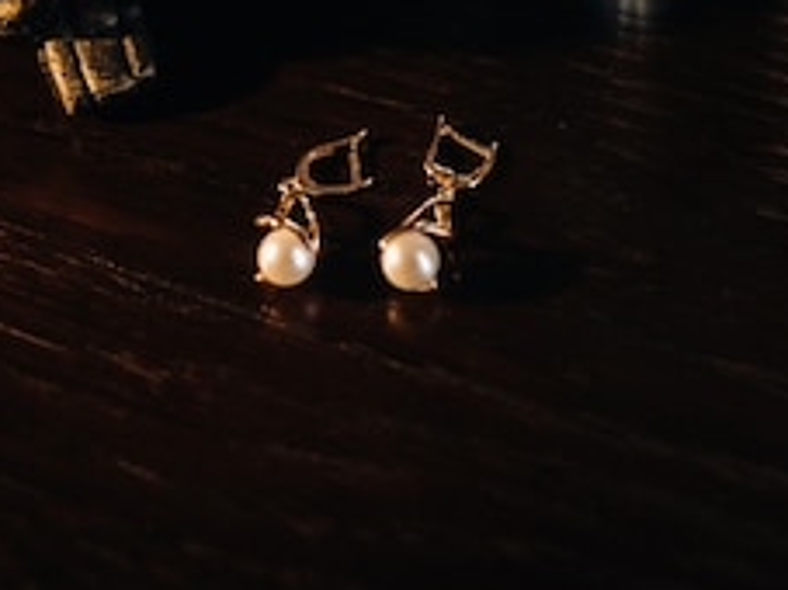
What distance is the pearl earring at <435, 213> from the camera at?
A. 0.489 metres B. 0.884 metres C. 0.150 metres D. 0.271 metres
=> A.
